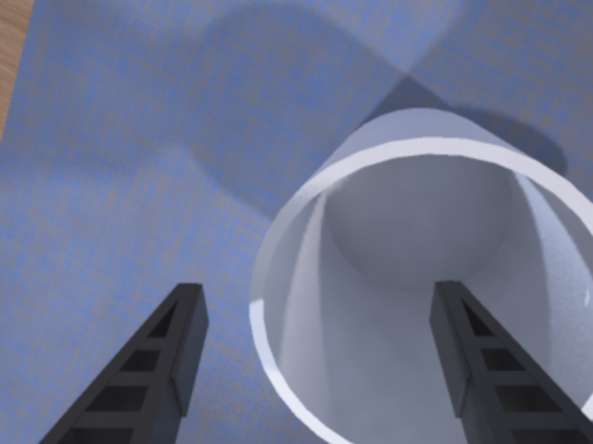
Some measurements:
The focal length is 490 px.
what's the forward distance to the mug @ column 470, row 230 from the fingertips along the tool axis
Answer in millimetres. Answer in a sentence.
In the gripper's forward direction, the gap from the tips to the mug @ column 470, row 230 measures 75 millimetres.
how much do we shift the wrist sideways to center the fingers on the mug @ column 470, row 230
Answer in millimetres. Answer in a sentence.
Relative to the jaws, the side-to-side position of the mug @ column 470, row 230 is 58 millimetres right.
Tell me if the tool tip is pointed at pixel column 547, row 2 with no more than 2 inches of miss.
No
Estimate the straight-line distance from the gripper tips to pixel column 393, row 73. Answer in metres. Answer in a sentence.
The straight-line distance between the gripper tips and pixel column 393, row 73 is 0.106 metres.
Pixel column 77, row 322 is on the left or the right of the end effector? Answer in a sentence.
With the gripper as reference, pixel column 77, row 322 sits to the left.
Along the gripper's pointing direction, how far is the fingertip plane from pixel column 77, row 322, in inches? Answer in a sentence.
The fingertips would come level with pixel column 77, row 322 after a forward move of 3.6 inches.
